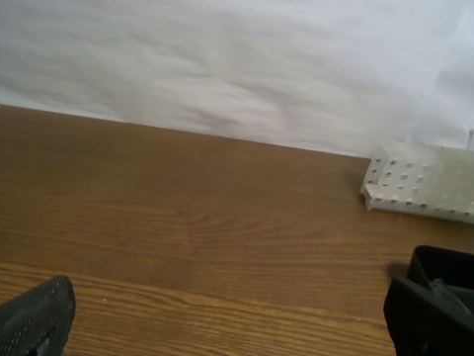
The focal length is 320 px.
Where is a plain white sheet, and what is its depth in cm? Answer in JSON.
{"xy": [331, 75], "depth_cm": 56.6}
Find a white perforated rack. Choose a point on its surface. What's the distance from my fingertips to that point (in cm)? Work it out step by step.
Where the fingertips would meet: pixel (227, 297), depth ≈ 9.6 cm
White perforated rack: pixel (433, 181), depth ≈ 44.9 cm
Forward = object depth − fingertip depth = 44.9 − 9.6 = 35.3 cm
Right of the fingertips ≈ 29.1 cm
Down from the fingertips ≈ -3.2 cm
Total distance = √(forward² + right² + down²) = √(35.3² + 29.1² + (-3.2)²) = 45.9 cm
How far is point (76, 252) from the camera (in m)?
0.334
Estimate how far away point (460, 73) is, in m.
0.544
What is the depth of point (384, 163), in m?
0.445
